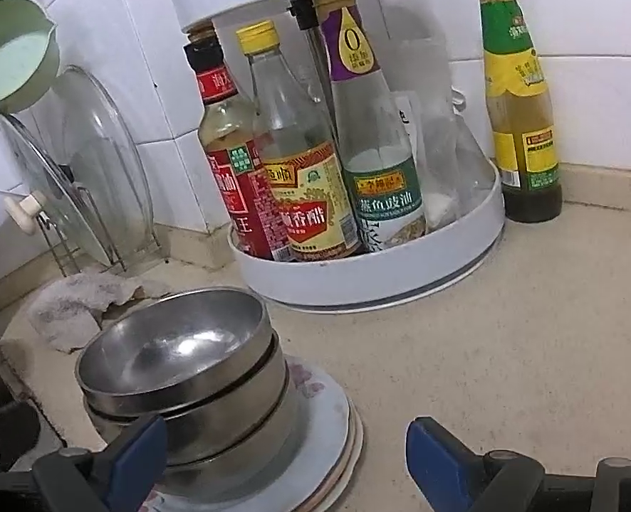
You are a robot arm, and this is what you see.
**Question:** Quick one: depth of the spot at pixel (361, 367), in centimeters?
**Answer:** Roughly 40.1 cm from the viewpoint.

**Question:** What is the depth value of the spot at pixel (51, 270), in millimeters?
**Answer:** Close to 788 mm.

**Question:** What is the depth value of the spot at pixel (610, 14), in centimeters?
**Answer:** Around 42.7 cm.

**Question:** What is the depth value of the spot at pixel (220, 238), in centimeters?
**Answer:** I'd say 63.6 cm.

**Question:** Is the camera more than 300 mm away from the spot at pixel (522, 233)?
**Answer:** Yes.

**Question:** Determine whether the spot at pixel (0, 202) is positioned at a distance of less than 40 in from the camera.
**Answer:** Yes.

